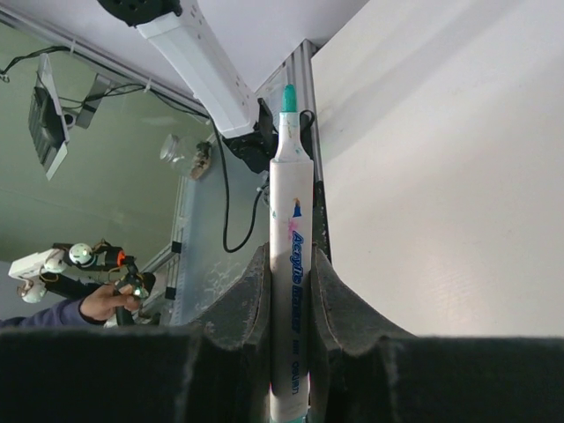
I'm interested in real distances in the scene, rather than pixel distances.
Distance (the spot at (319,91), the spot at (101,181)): 117.1 cm
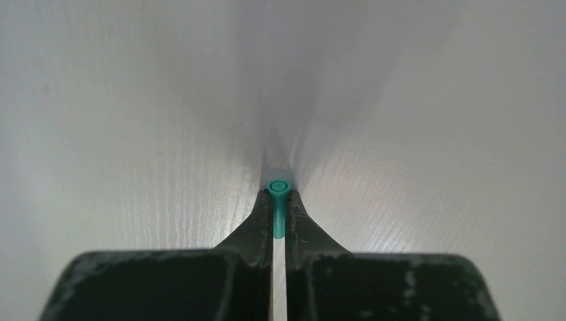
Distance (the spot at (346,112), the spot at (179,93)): 7.4 cm
